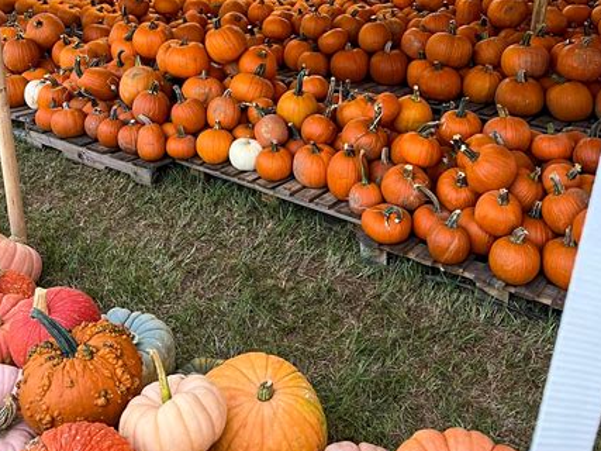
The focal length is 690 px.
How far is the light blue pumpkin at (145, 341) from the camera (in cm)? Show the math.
Edge pixels: (114, 307), (156, 379)
Actual size ≈ 32.2 cm
Apparent size = √((156 - 114)² + (379 - 307)²) = 83 px
Depth = focal length × actual size / apparent size = 690 × 32.2 / 83 = 267.7 cm
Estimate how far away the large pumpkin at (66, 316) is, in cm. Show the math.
Edge pixels: (8, 349), (92, 298)
Actual size ≈ 35.7 cm
Apparent size = √((92 - 8)² + (349 - 298)²) = 98 px
Depth = focal length × actual size / apparent size = 690 × 35.7 / 98 = 251.4 cm
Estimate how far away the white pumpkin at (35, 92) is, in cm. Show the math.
Edge pixels: (42, 79), (32, 109)
Actual size ≈ 25.8 cm
Apparent size = √((42 - 32)² + (109 - 79)²) = 32 px
Depth = focal length × actual size / apparent size = 690 × 25.8 / 32 = 556.3 cm
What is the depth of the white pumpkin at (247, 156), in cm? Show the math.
Edge pixels: (245, 137), (245, 171)
Actual size ≈ 21.7 cm
Apparent size = 171 - 137 = 34 px
Depth = focal length × actual size / apparent size = 690 × 21.7 / 34 = 440.4 cm
